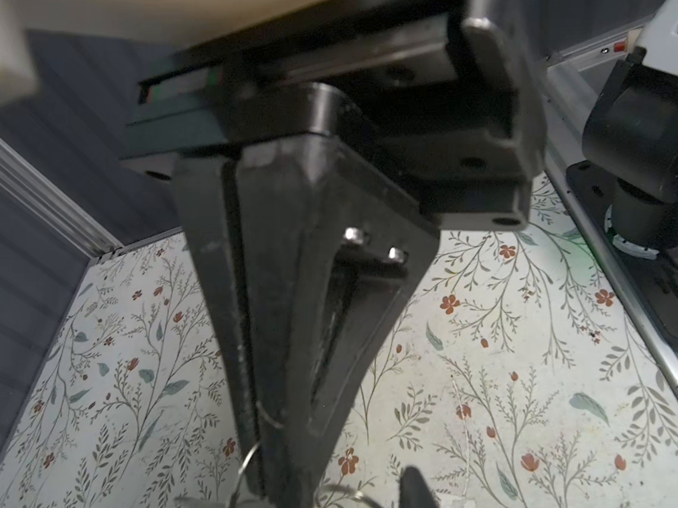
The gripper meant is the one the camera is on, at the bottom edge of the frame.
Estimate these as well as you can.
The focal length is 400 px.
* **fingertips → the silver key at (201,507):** 33.9 cm
